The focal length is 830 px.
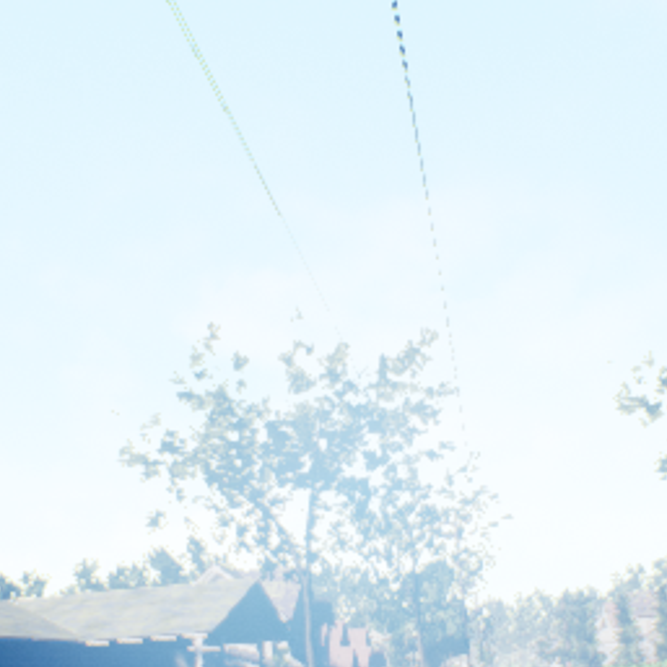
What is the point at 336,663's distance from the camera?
70.8 metres

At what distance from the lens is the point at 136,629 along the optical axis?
27368 mm

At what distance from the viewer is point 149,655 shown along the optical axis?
3424 centimetres

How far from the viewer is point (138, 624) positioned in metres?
28.0

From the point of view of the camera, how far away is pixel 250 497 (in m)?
45.7

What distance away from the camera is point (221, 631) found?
28795 mm

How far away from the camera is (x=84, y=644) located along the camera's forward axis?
29.1m
